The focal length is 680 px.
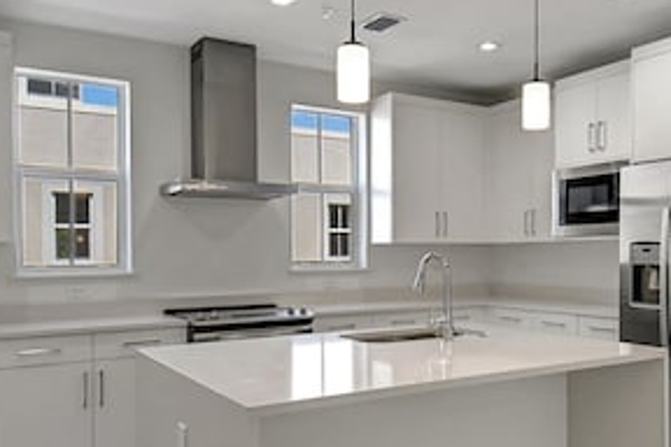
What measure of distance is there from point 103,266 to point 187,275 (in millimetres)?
530

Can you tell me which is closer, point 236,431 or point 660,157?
point 236,431

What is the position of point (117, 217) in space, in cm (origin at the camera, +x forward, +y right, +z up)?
(472, -141, 3)

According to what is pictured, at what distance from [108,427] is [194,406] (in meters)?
2.08

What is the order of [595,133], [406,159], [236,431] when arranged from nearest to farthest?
[236,431], [595,133], [406,159]

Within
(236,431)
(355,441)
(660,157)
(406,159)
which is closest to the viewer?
(236,431)

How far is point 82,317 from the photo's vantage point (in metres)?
4.39

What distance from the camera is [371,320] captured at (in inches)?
190

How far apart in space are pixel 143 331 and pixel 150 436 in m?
1.51

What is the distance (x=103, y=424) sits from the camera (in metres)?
3.99

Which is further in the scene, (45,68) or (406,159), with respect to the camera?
(406,159)

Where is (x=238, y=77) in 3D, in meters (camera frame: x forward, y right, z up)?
(4.74, -0.63, 0.98)

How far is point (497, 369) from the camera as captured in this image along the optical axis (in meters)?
2.24

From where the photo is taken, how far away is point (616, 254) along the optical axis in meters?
4.91

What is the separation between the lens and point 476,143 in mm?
5687

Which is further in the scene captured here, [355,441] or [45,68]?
[45,68]

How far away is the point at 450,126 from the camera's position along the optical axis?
18.2 ft

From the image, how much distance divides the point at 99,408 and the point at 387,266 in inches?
98.9

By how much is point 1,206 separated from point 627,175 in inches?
143

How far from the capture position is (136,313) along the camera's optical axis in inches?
182

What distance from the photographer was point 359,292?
5.50 metres

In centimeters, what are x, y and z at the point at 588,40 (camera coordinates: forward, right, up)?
(453, 174, 125)

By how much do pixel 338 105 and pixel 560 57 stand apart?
68.1 inches
